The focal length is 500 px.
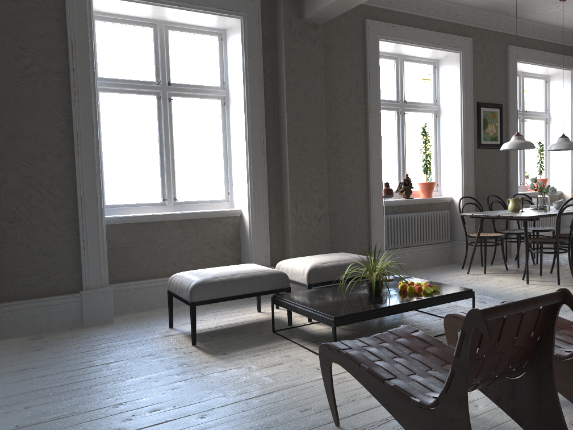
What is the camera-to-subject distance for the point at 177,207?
5069 millimetres

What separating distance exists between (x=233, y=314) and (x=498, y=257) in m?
4.21

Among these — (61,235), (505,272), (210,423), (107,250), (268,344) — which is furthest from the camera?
(505,272)

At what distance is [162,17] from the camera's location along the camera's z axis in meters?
4.85

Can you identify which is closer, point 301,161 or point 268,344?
point 268,344

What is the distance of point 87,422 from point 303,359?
1.32 meters

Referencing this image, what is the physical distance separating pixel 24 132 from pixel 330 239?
122 inches

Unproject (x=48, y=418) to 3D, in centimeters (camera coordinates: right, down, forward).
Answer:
(-119, 102, 258)

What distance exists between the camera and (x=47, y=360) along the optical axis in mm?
3489

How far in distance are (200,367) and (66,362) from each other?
3.12 feet

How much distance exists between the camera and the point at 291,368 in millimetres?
3120

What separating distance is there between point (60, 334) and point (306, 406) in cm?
246

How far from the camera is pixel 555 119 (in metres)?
7.92

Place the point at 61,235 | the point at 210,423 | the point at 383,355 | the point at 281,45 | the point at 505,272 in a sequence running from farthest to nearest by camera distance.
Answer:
1. the point at 505,272
2. the point at 281,45
3. the point at 61,235
4. the point at 210,423
5. the point at 383,355

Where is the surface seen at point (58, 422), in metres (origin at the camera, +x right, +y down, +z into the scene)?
(-1.13, 1.02, 2.54)

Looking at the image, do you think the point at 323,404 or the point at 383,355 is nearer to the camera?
the point at 383,355

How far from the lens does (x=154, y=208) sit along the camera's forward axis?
16.3 feet

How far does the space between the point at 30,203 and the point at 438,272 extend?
4.46 m

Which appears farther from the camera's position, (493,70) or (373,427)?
(493,70)

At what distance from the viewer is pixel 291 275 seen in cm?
435

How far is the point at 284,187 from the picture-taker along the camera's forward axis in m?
5.11

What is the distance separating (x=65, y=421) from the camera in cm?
254

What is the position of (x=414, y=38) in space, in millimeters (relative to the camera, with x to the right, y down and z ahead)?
(1541, -2124, 6003)
